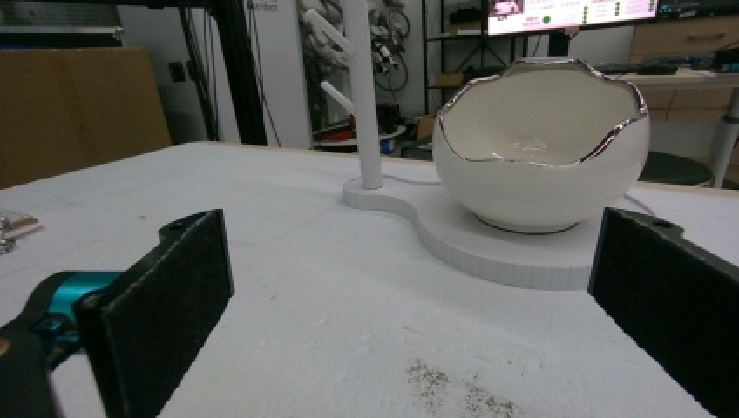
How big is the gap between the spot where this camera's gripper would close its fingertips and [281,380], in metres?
0.102

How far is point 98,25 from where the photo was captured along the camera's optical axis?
201.6cm

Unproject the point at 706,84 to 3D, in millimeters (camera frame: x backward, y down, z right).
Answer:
(-997, -329, 894)

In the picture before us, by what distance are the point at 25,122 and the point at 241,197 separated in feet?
5.644

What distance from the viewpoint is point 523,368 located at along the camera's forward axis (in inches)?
6.44

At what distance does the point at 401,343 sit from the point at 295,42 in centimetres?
269.5

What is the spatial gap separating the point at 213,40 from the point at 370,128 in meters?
1.586

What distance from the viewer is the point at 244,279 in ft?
0.821

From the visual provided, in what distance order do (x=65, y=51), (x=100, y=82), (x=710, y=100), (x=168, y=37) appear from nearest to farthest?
(x=710, y=100) → (x=65, y=51) → (x=100, y=82) → (x=168, y=37)

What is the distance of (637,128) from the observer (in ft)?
0.671

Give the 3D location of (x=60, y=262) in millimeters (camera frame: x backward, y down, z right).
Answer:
(-296, 42, -243)

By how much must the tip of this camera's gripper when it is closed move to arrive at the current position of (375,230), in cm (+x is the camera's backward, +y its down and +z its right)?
(-19.0, 1.1, -0.4)

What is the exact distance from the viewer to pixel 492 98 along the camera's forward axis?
0.291 meters

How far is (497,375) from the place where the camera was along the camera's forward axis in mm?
162

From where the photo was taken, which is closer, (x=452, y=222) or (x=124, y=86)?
(x=452, y=222)

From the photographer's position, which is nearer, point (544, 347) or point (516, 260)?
point (544, 347)

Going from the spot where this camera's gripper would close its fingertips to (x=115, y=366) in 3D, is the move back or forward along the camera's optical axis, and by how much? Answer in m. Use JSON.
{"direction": "back", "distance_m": 0.058}

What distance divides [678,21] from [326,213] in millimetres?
2227

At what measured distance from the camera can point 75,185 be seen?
502 mm

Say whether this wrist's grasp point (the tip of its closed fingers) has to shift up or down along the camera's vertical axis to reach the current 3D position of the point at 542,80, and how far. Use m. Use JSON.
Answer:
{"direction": "up", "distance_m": 0.099}

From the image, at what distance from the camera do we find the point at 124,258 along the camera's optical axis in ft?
0.955

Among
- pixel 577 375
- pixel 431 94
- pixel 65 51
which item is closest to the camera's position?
pixel 577 375

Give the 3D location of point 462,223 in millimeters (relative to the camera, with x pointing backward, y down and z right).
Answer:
(-269, 11, 66)

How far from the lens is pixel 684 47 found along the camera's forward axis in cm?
177.2

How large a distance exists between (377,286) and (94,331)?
186 millimetres

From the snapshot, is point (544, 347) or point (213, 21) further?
point (213, 21)

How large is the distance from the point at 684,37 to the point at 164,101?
9.130 ft
